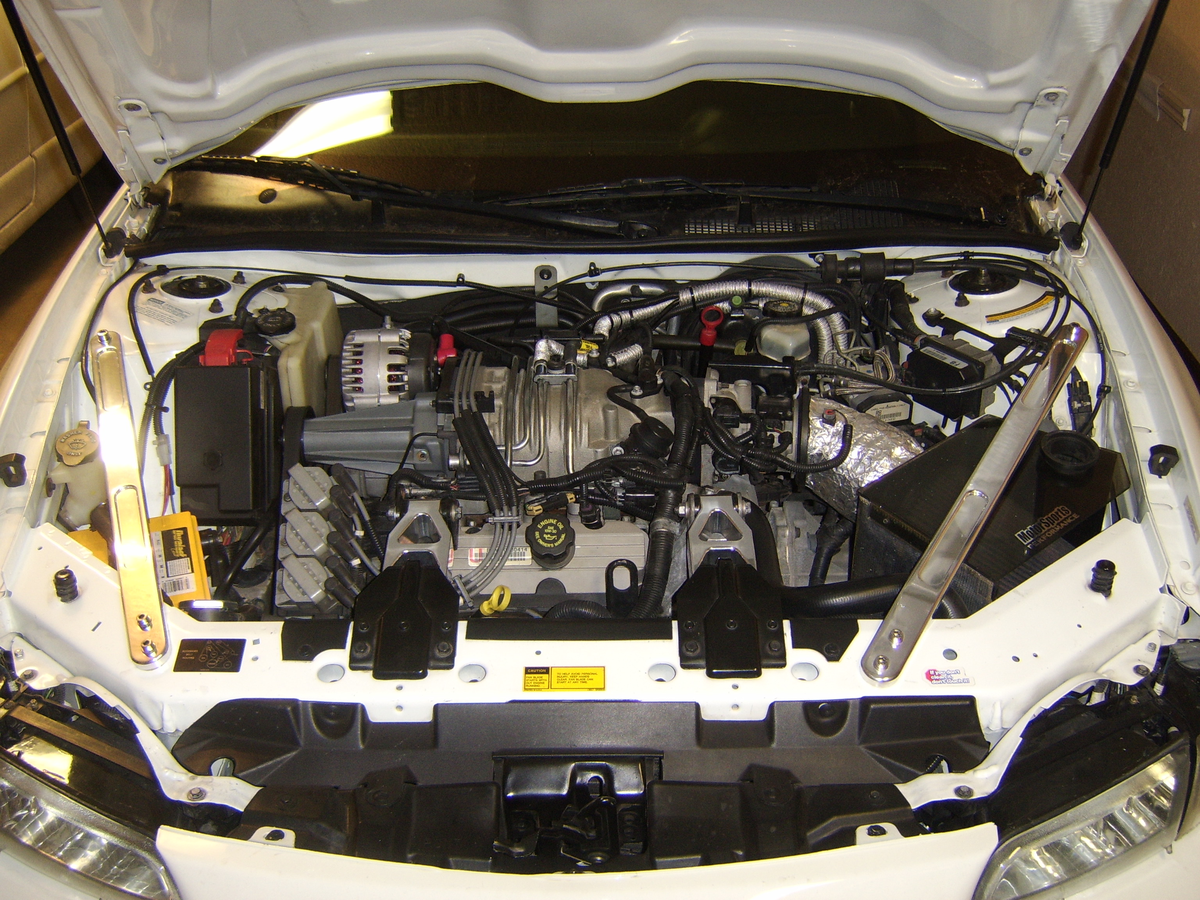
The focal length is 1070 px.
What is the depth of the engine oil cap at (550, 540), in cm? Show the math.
Endpoints: (550, 512), (550, 569)
Actual size ~ 6.6 cm
Size in the image = 569 - 512 = 57 px
Depth = focal length * actual size / size in the image = 1070 * 6.6 / 57 = 123.9 cm
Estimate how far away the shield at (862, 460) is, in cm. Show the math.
Endpoints: (812, 397), (898, 466)
Actual size ~ 14.0 cm
Size in the image = sqrt((898 - 812)**2 + (466 - 397)**2) = 110 px
Depth = focal length * actual size / size in the image = 1070 * 14.0 / 110 = 136.2 cm
